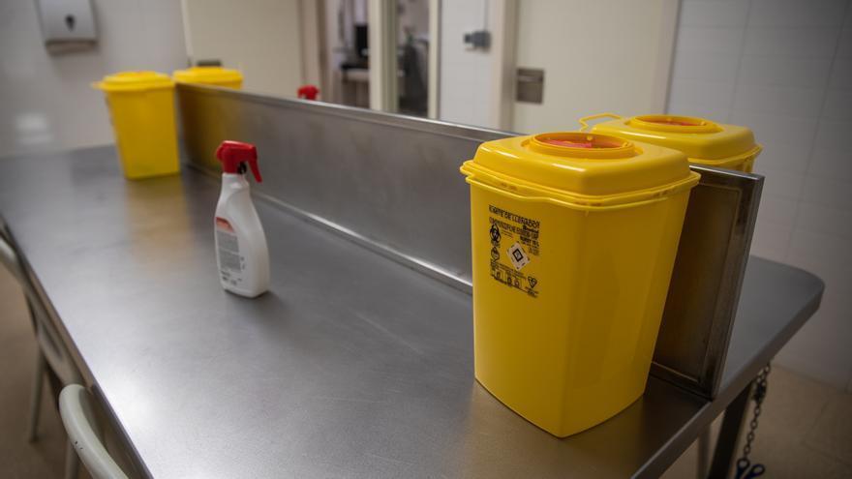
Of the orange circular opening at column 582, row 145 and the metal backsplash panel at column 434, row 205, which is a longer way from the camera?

the metal backsplash panel

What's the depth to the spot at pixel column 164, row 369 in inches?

34.7 inches

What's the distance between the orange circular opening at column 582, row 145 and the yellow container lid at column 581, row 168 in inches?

4.7 inches

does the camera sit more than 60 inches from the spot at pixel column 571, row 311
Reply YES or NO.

NO

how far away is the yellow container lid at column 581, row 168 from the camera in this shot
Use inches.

25.5 inches

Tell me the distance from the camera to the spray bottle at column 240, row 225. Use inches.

40.6 inches

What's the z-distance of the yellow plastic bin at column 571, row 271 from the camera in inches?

26.7 inches

